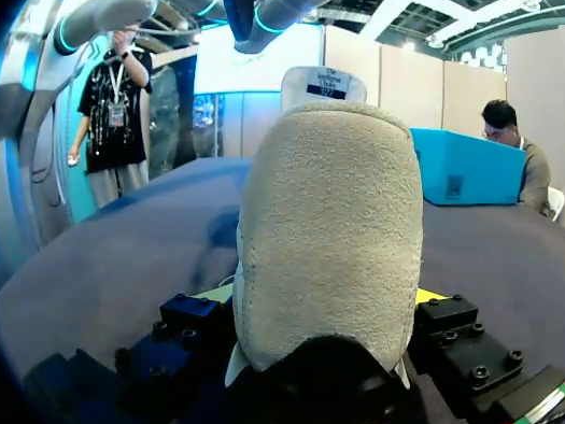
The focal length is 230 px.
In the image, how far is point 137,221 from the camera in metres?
0.294

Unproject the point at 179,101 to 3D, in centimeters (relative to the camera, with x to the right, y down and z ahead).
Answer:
(-111.6, -110.2, 197.9)

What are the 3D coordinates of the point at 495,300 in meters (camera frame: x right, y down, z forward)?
(0.178, 0.082, 0.118)

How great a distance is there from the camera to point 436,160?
33.9 centimetres

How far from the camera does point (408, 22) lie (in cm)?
322.7

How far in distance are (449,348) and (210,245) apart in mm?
230

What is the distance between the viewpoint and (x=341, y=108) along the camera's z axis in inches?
3.02

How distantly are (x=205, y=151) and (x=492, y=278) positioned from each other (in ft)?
7.548

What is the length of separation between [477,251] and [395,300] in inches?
9.25

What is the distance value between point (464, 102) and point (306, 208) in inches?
105.54

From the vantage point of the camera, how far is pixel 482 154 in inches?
11.85

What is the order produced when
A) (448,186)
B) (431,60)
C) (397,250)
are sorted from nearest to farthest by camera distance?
(397,250), (448,186), (431,60)

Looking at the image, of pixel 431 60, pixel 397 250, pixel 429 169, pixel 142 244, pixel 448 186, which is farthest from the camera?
pixel 431 60

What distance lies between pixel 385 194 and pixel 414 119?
243.9 centimetres

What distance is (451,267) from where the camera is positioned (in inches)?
6.99

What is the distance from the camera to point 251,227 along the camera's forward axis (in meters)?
0.077

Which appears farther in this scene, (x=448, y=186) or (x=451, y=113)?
(x=451, y=113)

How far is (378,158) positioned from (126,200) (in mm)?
472

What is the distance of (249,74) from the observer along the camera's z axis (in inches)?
61.36

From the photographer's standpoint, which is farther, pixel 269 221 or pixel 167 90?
pixel 167 90

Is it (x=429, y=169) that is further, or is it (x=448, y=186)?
(x=429, y=169)

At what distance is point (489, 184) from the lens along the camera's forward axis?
12.72 inches

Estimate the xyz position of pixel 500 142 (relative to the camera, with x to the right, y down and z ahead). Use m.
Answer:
(0.971, -0.310, 0.626)
